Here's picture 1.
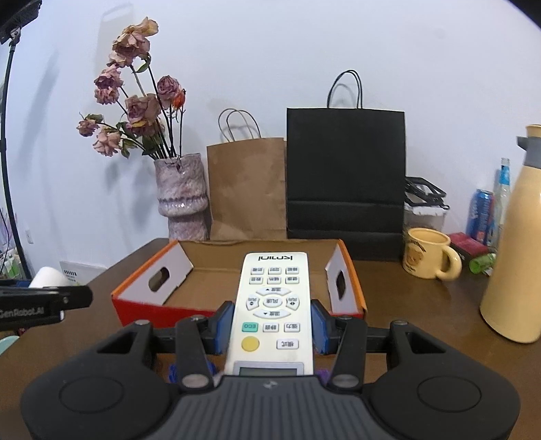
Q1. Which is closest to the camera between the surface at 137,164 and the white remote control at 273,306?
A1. the white remote control at 273,306

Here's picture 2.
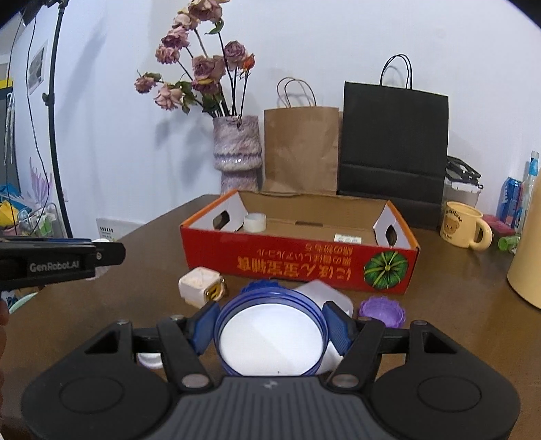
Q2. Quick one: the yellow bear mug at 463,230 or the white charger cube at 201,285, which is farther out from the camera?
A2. the yellow bear mug

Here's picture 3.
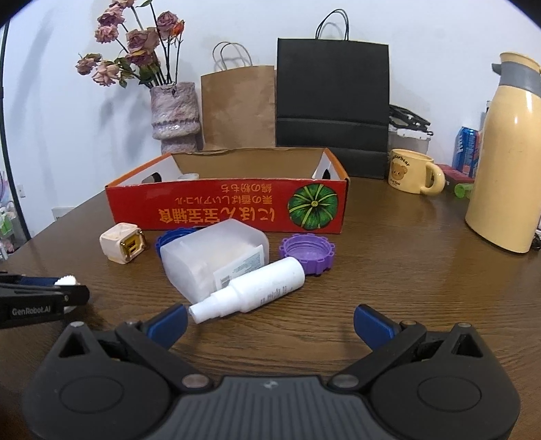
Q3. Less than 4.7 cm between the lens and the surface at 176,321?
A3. no

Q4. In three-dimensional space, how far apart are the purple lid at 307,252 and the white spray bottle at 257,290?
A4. 7.5 cm

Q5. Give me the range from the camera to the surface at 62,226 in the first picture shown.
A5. 91.8 cm

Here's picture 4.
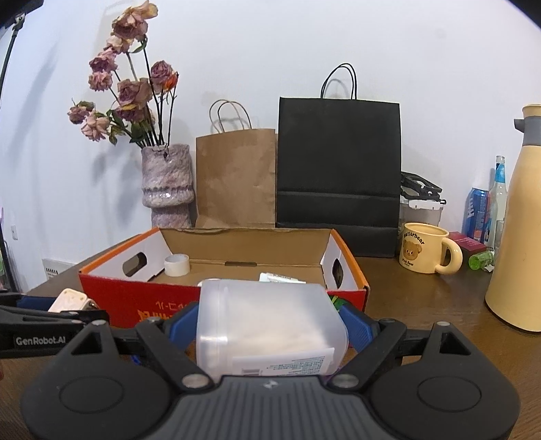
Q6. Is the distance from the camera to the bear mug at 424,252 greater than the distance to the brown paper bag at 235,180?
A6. no

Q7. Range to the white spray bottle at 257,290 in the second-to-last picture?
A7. 19.0 cm

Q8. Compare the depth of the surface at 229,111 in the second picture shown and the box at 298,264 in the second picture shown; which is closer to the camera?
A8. the box at 298,264 in the second picture shown

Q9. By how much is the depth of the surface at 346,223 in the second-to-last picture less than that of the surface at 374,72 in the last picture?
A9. 18.2 cm

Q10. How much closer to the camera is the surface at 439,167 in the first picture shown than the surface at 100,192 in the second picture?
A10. 52.8 cm

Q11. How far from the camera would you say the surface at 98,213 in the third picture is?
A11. 41.9 cm

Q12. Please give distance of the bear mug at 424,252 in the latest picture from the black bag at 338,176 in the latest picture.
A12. 22.3 cm

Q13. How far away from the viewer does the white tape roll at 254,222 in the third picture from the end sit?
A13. 50.5 cm

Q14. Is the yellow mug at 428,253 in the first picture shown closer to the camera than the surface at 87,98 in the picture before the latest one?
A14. yes

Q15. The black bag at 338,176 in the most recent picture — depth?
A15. 49.3 cm

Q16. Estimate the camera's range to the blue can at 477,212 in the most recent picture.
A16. 49.6 cm

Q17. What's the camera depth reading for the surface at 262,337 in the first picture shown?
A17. 11.3 cm

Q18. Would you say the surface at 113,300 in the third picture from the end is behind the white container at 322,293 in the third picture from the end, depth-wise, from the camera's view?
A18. yes

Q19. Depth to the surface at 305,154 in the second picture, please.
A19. 63.6 cm

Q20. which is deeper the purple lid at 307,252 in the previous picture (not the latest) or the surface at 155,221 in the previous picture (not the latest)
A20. the surface at 155,221 in the previous picture (not the latest)

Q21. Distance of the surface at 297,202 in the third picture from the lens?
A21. 29.8 cm

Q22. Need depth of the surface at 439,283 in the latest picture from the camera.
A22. 36.5 cm

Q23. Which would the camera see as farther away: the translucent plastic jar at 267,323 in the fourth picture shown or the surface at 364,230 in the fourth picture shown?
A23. the surface at 364,230 in the fourth picture shown

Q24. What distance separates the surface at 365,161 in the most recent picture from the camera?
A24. 47.6 cm

